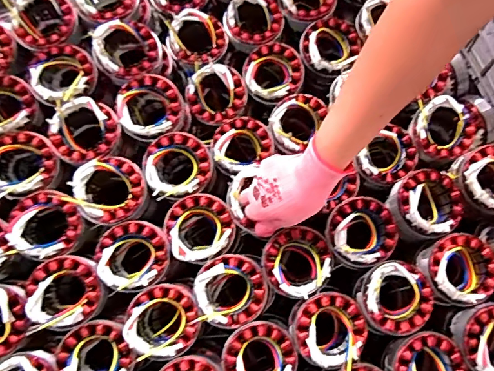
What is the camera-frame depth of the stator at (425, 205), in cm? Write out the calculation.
Opposite edges: (387, 205), (464, 205)
Physical size across the view ≈ 9.9 cm
Size in the image = 464 - 387 = 77 px
Focal length ≈ 410 px
Distance from the camera = focal length · physical size / size in the image = 410 · 9.9 / 77 = 52.7 cm
